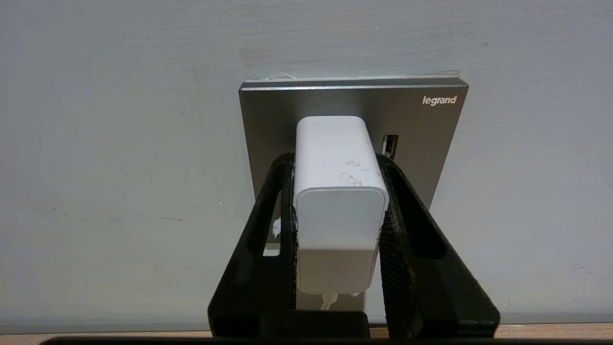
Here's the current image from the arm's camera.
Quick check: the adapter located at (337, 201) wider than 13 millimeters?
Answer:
Yes.
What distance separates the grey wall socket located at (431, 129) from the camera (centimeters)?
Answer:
About 13.7 centimeters.
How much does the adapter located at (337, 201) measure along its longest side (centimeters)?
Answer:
Around 7.2 centimeters, longest side.
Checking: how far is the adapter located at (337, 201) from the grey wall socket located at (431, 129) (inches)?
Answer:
Roughly 2.6 inches in a straight line.
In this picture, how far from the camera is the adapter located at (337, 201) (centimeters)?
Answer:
It's roughly 9.8 centimeters from the lens.
